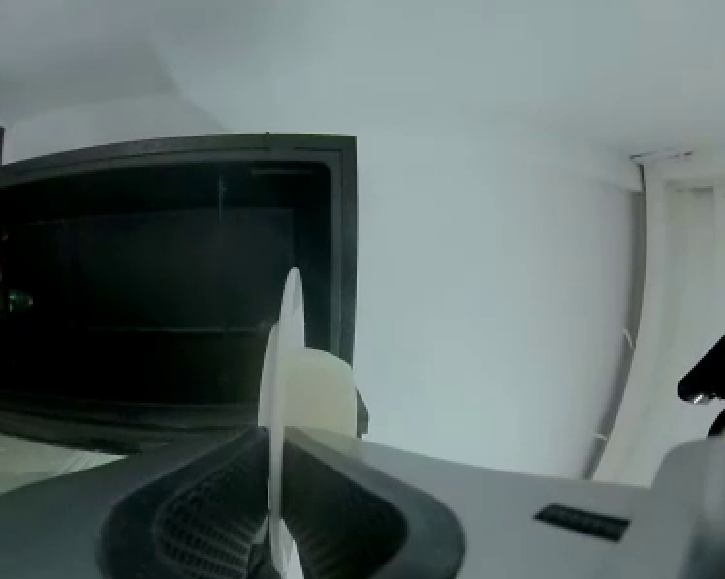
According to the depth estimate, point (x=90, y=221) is 45.9 cm from the camera.
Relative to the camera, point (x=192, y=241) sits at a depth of 55.7 cm.
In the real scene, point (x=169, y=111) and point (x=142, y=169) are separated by 50.9 cm, point to point.
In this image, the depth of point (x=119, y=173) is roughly 26.2 cm.
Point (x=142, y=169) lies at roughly 26.5 cm from the camera.
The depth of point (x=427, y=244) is 86.9 cm.
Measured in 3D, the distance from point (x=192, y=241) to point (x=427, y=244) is 63.6 cm.
